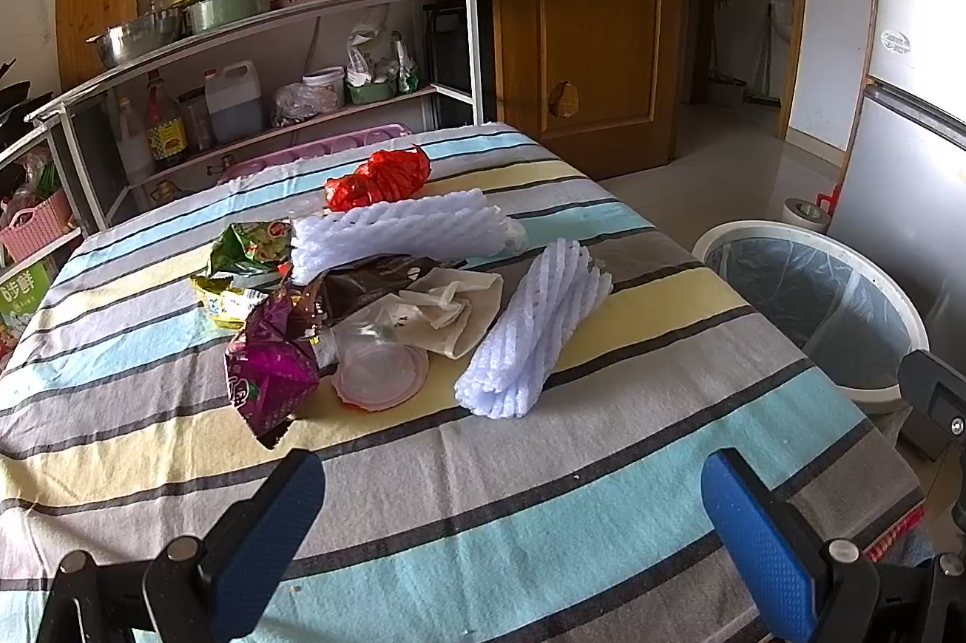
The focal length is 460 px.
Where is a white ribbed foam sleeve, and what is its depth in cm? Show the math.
Pixel: (560, 290)
Edges: (503, 313), (560, 351)
Size in pixels = sqrt((560 - 503)^2 + (351 - 313)^2) = 69 px
Actual size: about 3.2 cm
Distance from the camera = focal length * actual size / size in pixels = 460 * 3.2 / 69 = 21.3 cm
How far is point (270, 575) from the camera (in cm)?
7.3
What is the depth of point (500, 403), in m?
0.188
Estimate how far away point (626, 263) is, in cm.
28.9
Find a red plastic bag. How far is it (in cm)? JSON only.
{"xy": [391, 174], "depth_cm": 31.8}
